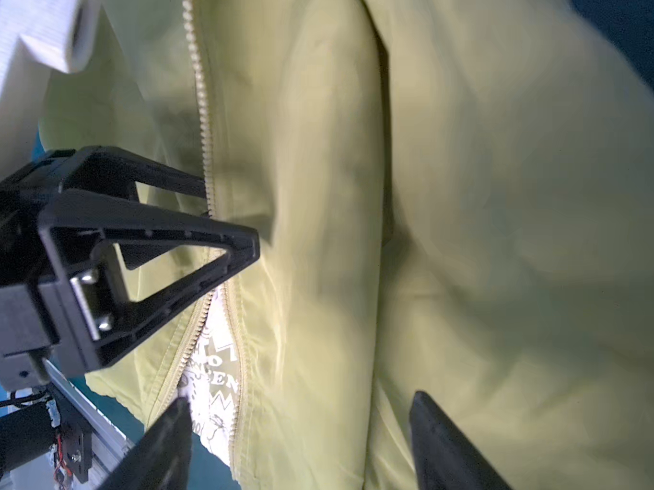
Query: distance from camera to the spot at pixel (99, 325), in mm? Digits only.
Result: 116
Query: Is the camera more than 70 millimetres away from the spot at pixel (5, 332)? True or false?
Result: True
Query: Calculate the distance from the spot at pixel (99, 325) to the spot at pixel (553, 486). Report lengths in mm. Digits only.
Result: 174
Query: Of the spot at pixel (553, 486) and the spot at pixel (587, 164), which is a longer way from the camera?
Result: spot at pixel (553, 486)
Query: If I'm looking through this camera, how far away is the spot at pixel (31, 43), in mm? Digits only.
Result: 94
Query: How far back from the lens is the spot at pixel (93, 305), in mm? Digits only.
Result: 114
